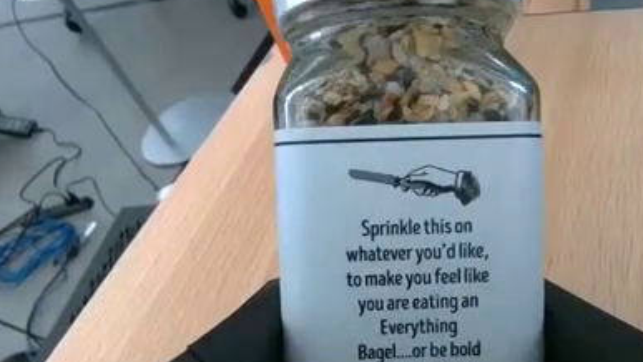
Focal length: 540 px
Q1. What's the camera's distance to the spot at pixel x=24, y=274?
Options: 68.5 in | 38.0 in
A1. 68.5 in

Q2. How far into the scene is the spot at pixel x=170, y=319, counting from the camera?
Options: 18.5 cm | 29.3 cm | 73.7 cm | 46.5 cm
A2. 18.5 cm

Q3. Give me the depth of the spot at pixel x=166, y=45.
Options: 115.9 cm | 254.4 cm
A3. 254.4 cm

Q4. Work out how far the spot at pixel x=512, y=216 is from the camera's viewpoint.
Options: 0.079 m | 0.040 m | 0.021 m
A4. 0.079 m

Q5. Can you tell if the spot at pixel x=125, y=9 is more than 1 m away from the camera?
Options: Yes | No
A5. Yes

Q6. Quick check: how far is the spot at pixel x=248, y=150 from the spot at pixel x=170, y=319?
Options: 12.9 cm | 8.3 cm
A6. 8.3 cm

